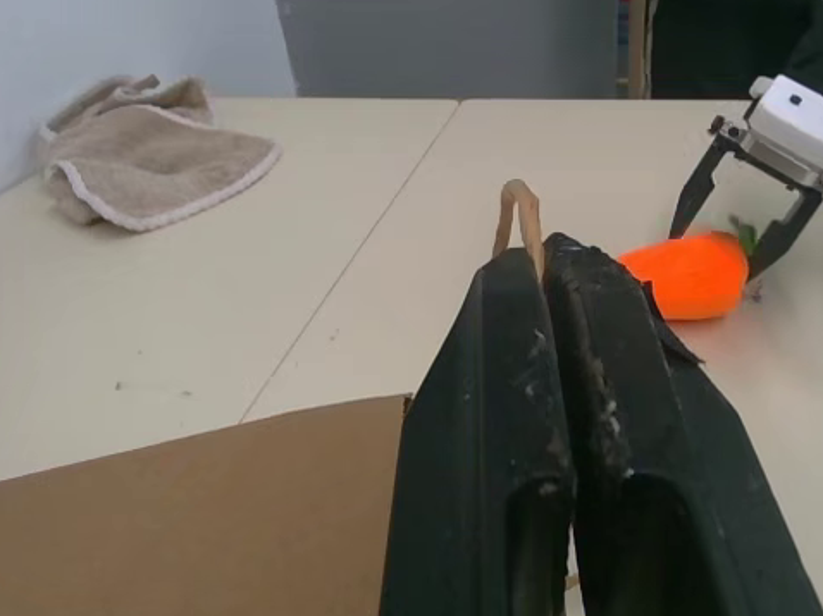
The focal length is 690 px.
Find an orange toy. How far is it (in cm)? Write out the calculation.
Pixel: (699, 272)
Edge pixels: (680, 239), (694, 319)
Span in pixels = sqrt((694 - 680)^2 + (319 - 239)^2) = 81 px
Actual span: about 4.5 cm
Distance from the camera = focal length * actual span / span in pixels = 690 * 4.5 / 81 = 38.3 cm
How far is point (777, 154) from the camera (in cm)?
35.6
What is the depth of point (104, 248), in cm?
53.2
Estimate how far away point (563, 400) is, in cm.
6.1
